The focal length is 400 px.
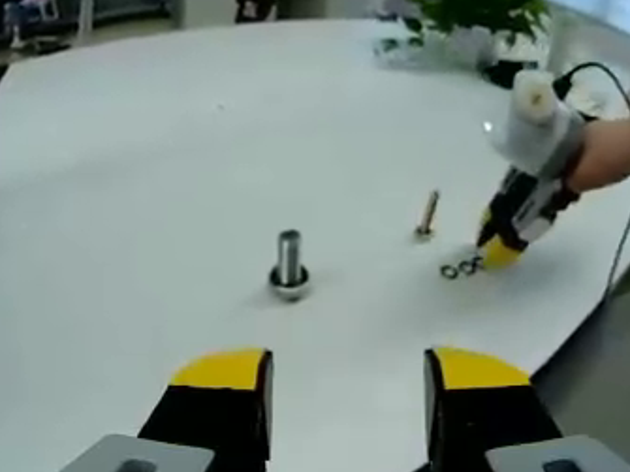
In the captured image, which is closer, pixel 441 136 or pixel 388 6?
pixel 441 136

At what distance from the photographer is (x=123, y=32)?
3.23 meters

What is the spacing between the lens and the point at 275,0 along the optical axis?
3475 mm

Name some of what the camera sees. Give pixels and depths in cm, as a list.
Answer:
- slim stud (427,215): 41.2 cm
- washers (461,267): 39.7 cm

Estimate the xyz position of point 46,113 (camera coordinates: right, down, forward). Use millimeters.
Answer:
(-506, -203, 593)

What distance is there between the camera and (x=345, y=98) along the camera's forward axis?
0.70 metres

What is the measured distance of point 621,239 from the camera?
430mm

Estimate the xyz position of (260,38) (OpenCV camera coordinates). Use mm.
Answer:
(-158, -536, 994)

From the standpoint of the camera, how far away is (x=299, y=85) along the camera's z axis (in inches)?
28.92

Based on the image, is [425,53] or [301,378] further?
[425,53]

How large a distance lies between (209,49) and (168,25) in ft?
10.79

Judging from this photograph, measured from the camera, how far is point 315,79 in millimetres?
769

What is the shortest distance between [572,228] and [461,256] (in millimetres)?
193

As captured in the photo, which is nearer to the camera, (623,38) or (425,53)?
(425,53)

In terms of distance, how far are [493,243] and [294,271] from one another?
19.9cm

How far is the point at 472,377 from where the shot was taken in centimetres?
8.9

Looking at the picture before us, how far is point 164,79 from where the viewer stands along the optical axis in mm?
722

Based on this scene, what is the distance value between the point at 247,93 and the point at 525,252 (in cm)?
53.8
